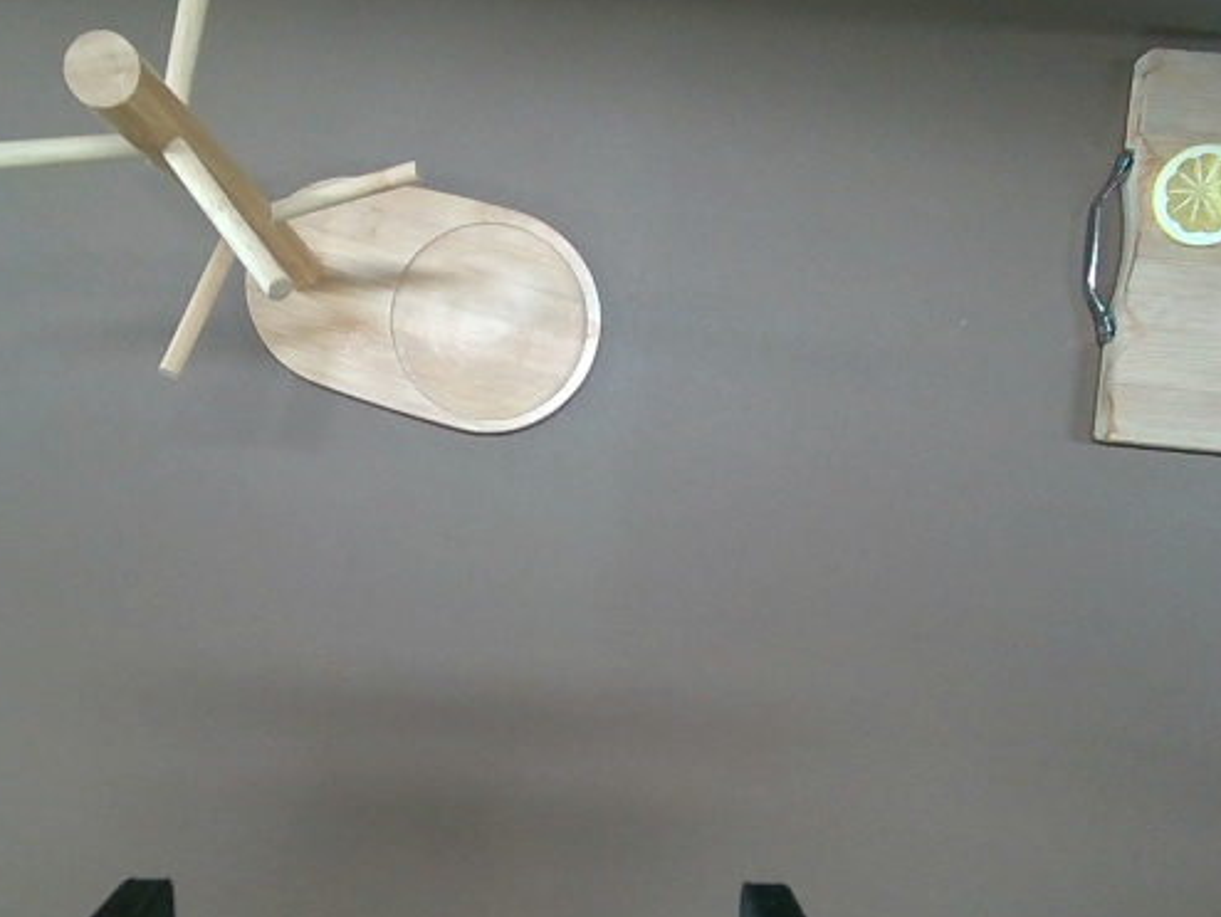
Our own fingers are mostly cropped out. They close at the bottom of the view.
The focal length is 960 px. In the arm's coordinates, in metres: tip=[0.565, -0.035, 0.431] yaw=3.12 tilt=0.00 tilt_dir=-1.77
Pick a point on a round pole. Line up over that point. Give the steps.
Round pole: pixel (181, 154)
Going straight down, the gripper lands at: (506, 579)
Gap right in the picture ~ -0.106 m
Gap up in the picture ~ 0.185 m
Picture right, in the arm's axes = (cos(yaw), sin(yaw)) = (cos(3.12), sin(3.12)) = (-1.000, 0.022)
Picture up, in the arm's axes = (-sin(yaw), cos(yaw)) = (-0.022, -1.000)
Move = gap right * picture right + gap up * picture up = -0.106 * (-1.000, 0.022) + 0.185 * (-0.022, -1.000) = (0.102, -0.187) m
Target = tip + move = (0.565, -0.035) + (0.102, -0.187) = (0.667, -0.222) m
Length of the move = sqrt(0.102**2 + (-0.187)**2) = 0.213 m
Lined up already (within 0.02 m)? 0.213 >= 0.02, so no
